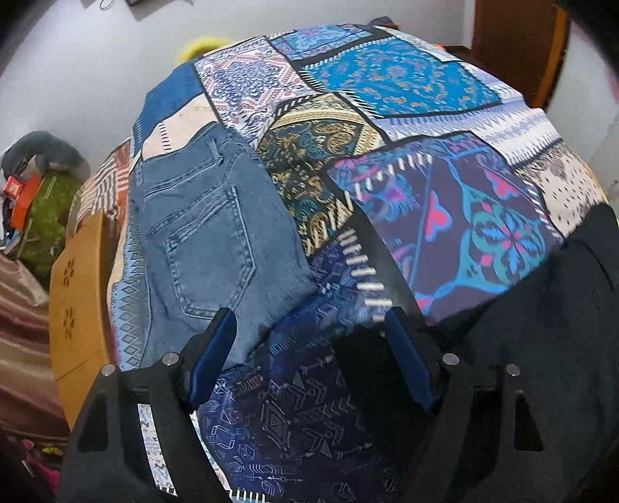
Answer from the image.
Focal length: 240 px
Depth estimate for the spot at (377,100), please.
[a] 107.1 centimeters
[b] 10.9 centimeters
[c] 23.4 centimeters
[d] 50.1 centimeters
[c]
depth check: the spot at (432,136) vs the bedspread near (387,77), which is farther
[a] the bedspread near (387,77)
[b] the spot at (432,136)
[a]
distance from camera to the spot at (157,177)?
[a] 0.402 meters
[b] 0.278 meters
[b]
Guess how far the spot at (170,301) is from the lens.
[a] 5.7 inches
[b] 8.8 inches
[b]
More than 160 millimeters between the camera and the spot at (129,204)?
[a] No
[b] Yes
[b]
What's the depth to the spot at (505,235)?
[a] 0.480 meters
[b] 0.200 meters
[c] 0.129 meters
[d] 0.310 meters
[c]
